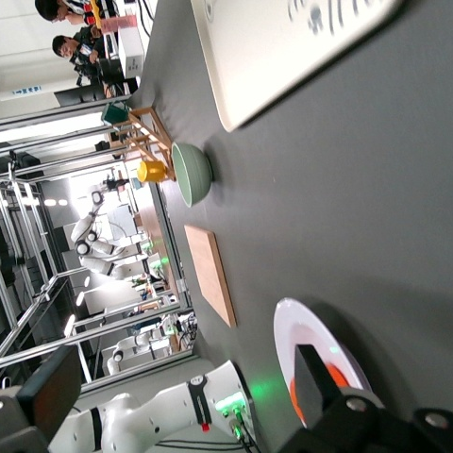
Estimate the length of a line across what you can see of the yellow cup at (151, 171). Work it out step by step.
Physical size ~ 8.8 cm
Edges: (137, 171), (165, 171)
Size in pixels = 165 - 137 = 28 px
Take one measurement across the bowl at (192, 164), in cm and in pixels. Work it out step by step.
Physical size ~ 11.3 cm
Edges: (183, 143), (201, 198)
Size in pixels = sqrt((201 - 183)**2 + (198 - 143)**2) = 58 px
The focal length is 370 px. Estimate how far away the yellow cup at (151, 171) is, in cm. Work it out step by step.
Depth = focal length * physical size / size in pixels = 370 * 8.8 / 28 = 116.3 cm
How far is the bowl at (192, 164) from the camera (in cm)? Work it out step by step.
Depth = focal length * physical size / size in pixels = 370 * 11.3 / 58 = 72.1 cm
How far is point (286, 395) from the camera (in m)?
0.64
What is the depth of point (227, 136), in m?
0.58
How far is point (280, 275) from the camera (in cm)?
52.0
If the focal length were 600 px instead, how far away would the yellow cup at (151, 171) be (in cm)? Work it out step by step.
Depth = focal length * physical size / size in pixels = 600 * 8.8 / 28 = 188.6 cm
